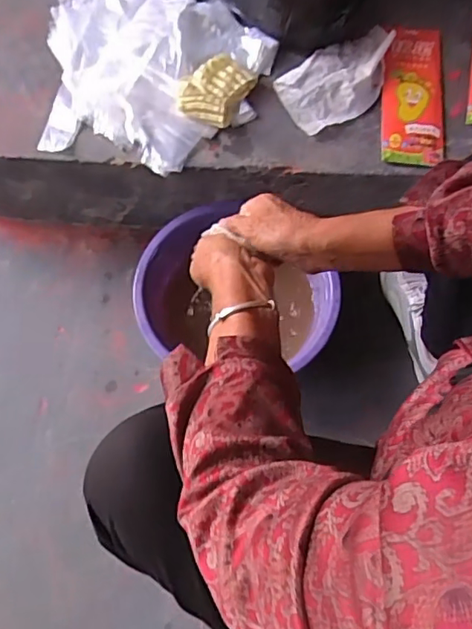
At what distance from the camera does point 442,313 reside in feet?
2.39

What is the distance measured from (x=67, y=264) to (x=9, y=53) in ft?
1.03

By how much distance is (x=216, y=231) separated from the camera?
51.9 cm

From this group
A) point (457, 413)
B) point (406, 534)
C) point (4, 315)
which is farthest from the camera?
point (4, 315)

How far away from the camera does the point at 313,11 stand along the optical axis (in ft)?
2.67

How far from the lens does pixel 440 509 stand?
0.17m

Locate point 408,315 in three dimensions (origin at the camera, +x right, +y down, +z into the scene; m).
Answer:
(0.262, 0.002, 0.826)

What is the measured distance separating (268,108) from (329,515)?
2.377ft

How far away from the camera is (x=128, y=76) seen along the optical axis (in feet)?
2.68

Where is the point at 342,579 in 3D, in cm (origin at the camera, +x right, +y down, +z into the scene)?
(3.9, 9.8, 19.6)

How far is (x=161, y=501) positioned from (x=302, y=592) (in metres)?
0.20

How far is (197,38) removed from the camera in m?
0.86

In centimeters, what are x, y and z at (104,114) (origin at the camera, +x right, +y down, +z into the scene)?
(-18.7, -28.3, 79.9)

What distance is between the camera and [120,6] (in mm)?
880

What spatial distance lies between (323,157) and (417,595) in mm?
730

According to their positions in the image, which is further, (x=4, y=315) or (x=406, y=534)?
(x=4, y=315)

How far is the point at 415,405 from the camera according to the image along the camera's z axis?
36.4cm

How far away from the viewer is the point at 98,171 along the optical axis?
80.7 cm

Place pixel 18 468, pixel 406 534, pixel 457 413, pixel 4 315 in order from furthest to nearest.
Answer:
pixel 4 315 → pixel 18 468 → pixel 457 413 → pixel 406 534

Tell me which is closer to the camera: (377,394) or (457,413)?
(457,413)

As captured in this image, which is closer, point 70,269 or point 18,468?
point 18,468

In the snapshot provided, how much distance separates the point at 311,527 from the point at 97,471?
0.699 ft

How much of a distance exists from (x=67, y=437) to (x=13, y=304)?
0.24 meters
